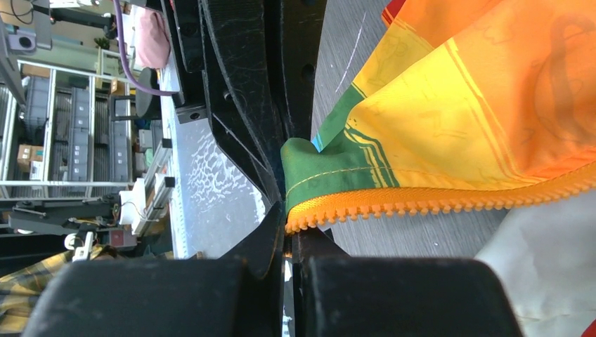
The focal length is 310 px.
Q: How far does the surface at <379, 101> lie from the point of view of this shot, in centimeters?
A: 14.0
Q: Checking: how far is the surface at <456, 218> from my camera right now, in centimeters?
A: 21.7
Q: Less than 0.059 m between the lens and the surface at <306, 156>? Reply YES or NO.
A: NO
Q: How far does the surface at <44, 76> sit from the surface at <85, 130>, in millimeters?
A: 794
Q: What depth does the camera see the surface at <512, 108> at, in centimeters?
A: 11.8
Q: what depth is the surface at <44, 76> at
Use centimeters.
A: 350.8
